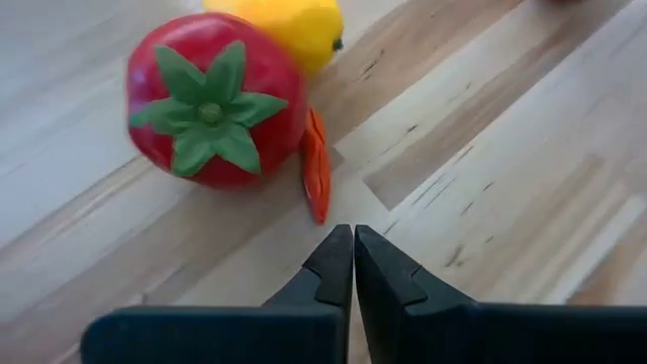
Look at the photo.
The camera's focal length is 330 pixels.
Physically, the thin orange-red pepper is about 55 mm in length.
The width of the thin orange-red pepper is 13 mm.
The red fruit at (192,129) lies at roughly 103 mm from the camera.
